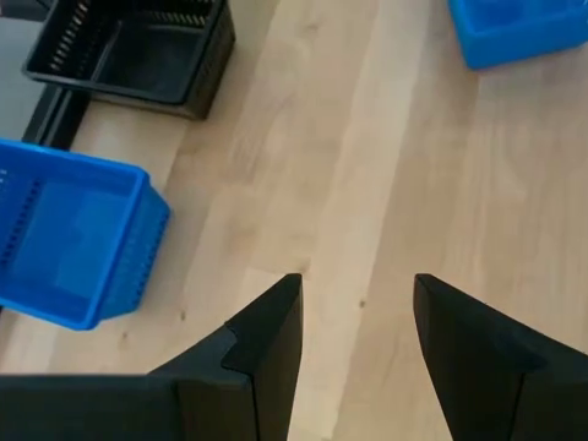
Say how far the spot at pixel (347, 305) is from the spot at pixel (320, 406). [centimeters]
7.0 cm.

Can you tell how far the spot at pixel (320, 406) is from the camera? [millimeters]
268 mm.

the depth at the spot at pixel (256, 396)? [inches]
2.4 in.

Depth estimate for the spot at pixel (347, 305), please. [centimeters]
28.1 cm.

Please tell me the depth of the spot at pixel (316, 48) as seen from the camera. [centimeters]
34.5 cm.

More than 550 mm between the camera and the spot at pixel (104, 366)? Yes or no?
No.

